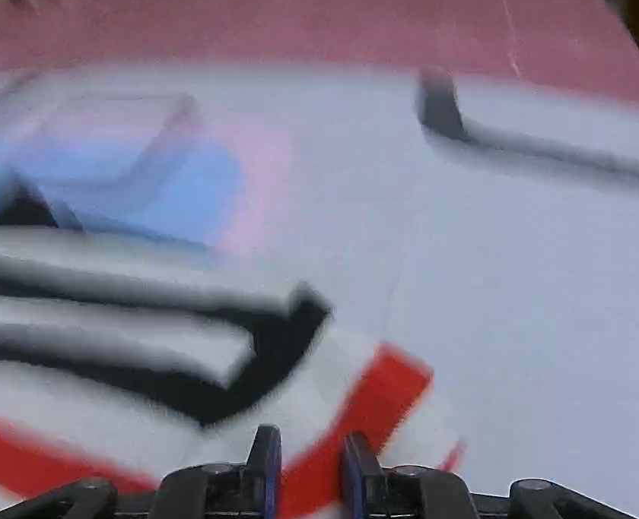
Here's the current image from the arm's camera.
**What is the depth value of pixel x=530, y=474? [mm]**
177

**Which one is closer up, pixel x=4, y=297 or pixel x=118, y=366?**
pixel x=118, y=366

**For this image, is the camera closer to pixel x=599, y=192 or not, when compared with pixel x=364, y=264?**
No.

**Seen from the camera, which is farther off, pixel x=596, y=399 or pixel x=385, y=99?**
pixel x=385, y=99

